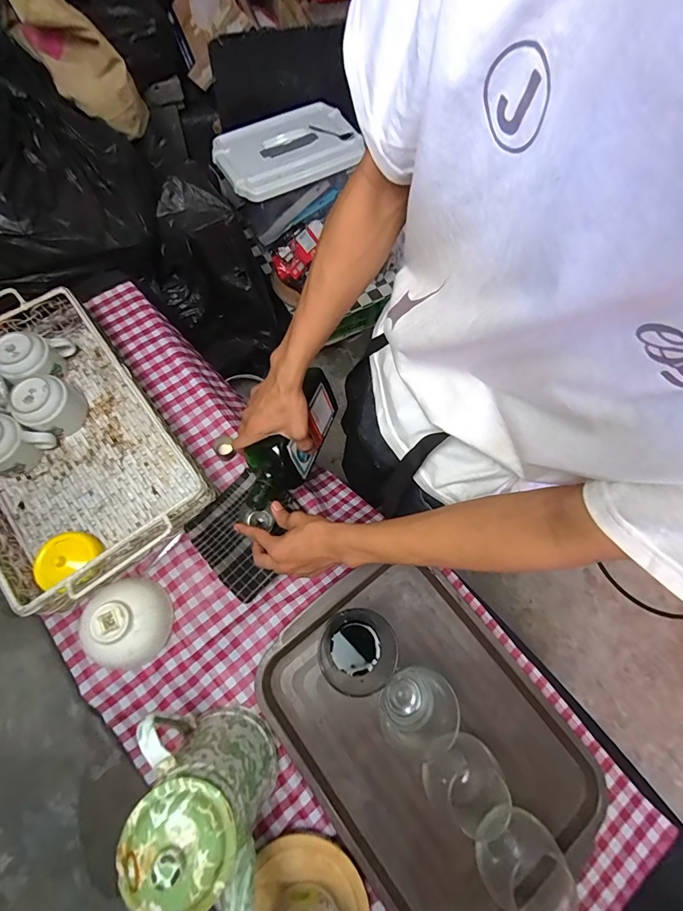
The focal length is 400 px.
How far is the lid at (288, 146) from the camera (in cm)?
107.6
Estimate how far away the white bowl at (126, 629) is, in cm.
50.6
